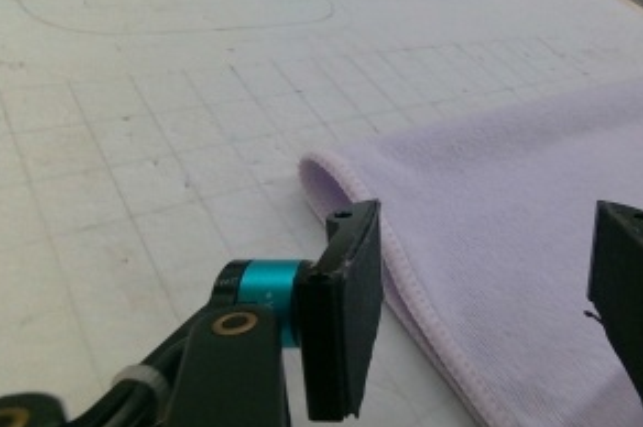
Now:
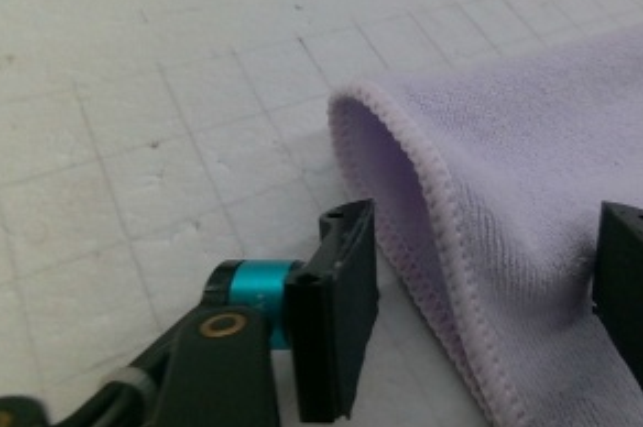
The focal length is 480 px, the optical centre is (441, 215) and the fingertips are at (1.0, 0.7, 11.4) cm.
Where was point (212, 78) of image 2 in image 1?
[168, 85]
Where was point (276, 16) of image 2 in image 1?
[214, 53]
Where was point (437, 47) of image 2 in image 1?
[330, 79]
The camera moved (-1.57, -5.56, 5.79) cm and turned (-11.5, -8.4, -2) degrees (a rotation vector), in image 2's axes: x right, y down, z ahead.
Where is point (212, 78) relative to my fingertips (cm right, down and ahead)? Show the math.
Match in image 1: (168, 85)
Lens distortion: small
Without the rotation = (168, 85) rotated by (11.5, 8.4, 2) degrees = (244, -21)
Disparity in y = -21 − 78 = -99 px
Pixels from centre = -21 − 215 = -236 px
Depth = (focal length × move down − pixels from centre × move ahead) ÷ disparity = (480 × (-5.56) − (-236) × 5.79) ÷ (-99) = (-2668.8 − (-1366.44)) ÷ (-99) = -1302.36 ÷ (-99) = 13.2 cm
Right of the camera = (x − centre x) × depth ÷ focal length = (212 − 441) × 13.2 ÷ 480 = -6.3 cm
Down from the camera = (y − centre y) × depth ÷ focal length = (78 − 215) × 13.2 ÷ 480 = -3.8 cm
Offset = (right, down, depth) − fingertips = (-6.3, -3.8, 13.2) − (1.0, 0.7, 11.4) = (-7.3, -4.5, 1.8) cm
Between the fingers? no
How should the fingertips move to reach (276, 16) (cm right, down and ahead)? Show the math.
Match in image 1: (214, 53)
Lens distortion: small
Without the rotation = (214, 53) rotated by (11.5, 8.4, 2) degrees = (286, -58)
Disparity in y = -58 − 16 = -74 px
Pixels from centre = -58 − 215 = -273 px
Depth = (focal length × move down − pixels from centre × move ahead) ÷ disparity = (480 × (-5.56) − (-273) × 5.79) ÷ (-74) = (-2668.8 − (-1580.67)) ÷ (-74) = -1088.13 ÷ (-74) = 14.7 cm
Right of the camera = (x − centre x) × depth ÷ focal length = (276 − 441) × 14.7 ÷ 480 = -5.1 cm
Down from the camera = (y − centre y) × depth ÷ focal length = (16 − 215) × 14.7 ÷ 480 = -6.1 cm
Offset = (right, down, depth) − fingertips = (-5.1, -6.1, 14.7) − (1.0, 0.7, 11.4) = (-6.1, -6.8, 3.3) cm
Between the fingers? no
